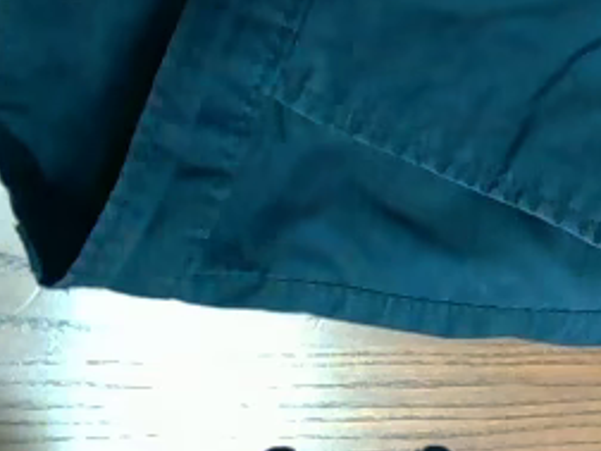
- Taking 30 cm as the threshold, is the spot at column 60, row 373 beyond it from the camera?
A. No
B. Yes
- A.
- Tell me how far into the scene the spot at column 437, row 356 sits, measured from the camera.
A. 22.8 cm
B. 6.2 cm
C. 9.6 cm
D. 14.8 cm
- A.
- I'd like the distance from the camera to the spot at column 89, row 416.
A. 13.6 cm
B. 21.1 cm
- B.
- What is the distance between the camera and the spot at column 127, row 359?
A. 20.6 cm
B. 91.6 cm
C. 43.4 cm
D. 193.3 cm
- A.
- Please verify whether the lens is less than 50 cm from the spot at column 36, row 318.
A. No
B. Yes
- B.
